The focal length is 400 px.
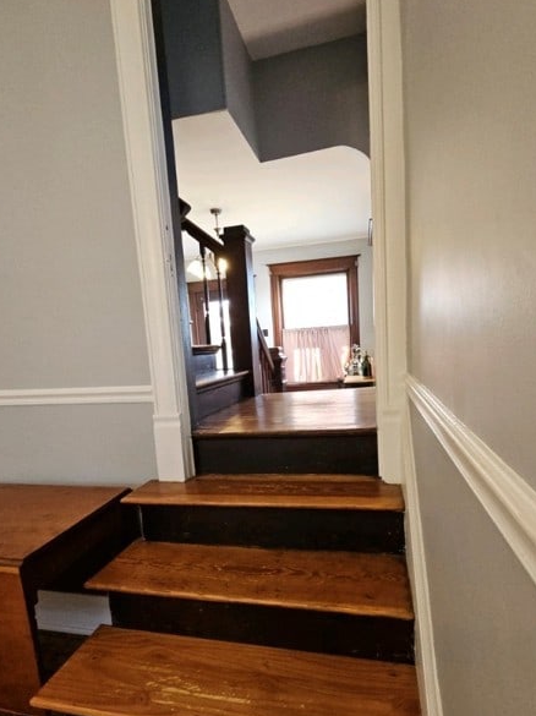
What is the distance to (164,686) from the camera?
99 centimetres

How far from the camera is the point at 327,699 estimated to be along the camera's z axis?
89 centimetres

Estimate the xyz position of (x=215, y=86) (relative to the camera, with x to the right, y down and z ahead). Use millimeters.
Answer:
(-284, -1493, 2399)

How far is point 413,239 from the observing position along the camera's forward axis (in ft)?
3.75

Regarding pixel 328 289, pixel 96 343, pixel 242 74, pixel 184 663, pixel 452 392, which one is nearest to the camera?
pixel 452 392

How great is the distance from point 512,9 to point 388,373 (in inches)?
46.0

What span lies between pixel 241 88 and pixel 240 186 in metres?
1.01

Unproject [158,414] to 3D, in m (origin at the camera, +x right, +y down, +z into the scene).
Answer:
(-0.47, 0.25, 1.71)

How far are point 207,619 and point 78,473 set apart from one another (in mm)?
1015

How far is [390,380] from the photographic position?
1.45m

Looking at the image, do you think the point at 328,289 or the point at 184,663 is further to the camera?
the point at 328,289

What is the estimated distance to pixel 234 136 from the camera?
270 cm

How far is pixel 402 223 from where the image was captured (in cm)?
140

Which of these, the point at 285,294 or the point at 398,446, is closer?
the point at 398,446

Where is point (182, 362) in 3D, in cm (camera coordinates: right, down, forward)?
(-36, 3, 174)

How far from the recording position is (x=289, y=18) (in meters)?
2.67

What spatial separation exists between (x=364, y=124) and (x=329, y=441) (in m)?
2.31

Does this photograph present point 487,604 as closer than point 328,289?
Yes

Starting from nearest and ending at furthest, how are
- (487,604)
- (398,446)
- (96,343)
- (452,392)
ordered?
1. (487,604)
2. (452,392)
3. (398,446)
4. (96,343)

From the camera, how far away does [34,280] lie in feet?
6.11

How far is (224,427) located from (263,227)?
412 cm

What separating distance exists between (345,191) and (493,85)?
13.1 ft

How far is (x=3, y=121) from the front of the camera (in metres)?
1.87
